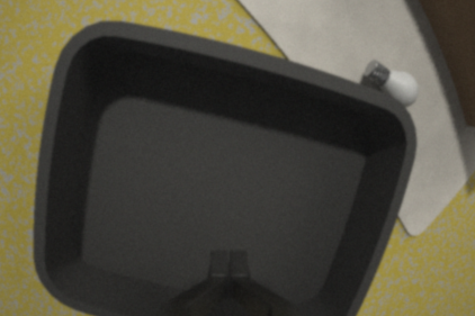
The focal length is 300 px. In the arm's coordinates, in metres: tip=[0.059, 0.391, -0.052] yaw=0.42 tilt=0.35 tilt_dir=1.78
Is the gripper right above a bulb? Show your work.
Bulb: pixel (393, 82)
Where the gripper would land: (224, 236)
Error right in the picture ≈ 0.098 m
Error up in the picture ≈ 0.093 m
Picture right, in the arm's axes = (cos(yaw), sin(yaw)) = (cos(0.42), sin(0.42)) = (0.913, 0.408)
Picture up, in the arm's axes = (-sin(yaw), cos(yaw)) = (-0.408, 0.913)
Move = error right · picture right + error up · picture up = 0.098 · (0.913, 0.408) + 0.093 · (-0.408, 0.913) = (0.052, 0.125) m
New position = tip + move = (0.059, 0.391) + (0.052, 0.125) = (0.111, 0.516) m
Distance to move = √(0.052² + 0.125²) = 0.135 m
Lined up (within 0.02 m)? 0.135 ≥ 0.02, so no
